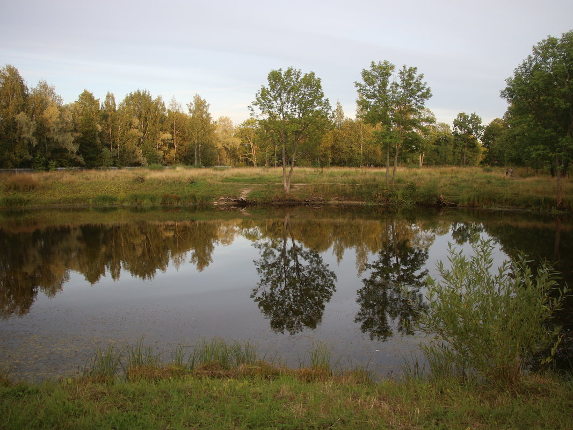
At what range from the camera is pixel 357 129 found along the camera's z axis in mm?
62775

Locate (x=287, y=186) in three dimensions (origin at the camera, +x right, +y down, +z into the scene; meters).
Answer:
(0.11, -2.53, 36.78)

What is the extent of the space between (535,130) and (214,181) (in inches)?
1090

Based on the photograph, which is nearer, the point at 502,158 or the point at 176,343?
the point at 176,343

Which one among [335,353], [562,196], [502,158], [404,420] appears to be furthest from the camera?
[502,158]

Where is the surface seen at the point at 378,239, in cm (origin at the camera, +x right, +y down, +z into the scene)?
(424, 112, 1875)

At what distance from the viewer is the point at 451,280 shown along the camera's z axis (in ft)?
18.5

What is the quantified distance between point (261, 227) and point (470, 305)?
18.3m

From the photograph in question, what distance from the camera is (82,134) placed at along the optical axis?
56.3 meters

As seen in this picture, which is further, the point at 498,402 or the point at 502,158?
the point at 502,158

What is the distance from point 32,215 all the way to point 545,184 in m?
38.0

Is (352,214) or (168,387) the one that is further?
(352,214)

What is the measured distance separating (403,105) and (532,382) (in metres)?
28.9

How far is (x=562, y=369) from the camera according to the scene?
6.35m

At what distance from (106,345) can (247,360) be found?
2.90 metres

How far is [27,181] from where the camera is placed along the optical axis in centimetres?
3613

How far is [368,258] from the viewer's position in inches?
589

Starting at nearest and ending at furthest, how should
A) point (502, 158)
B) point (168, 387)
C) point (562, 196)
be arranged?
point (168, 387)
point (562, 196)
point (502, 158)

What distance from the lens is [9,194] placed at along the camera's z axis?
3483 centimetres

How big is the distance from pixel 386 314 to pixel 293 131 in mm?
27010

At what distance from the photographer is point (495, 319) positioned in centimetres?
541

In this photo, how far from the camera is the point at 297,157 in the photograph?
37.9 meters

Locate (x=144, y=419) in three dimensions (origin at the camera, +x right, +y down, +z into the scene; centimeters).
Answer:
(-145, 209, 421)
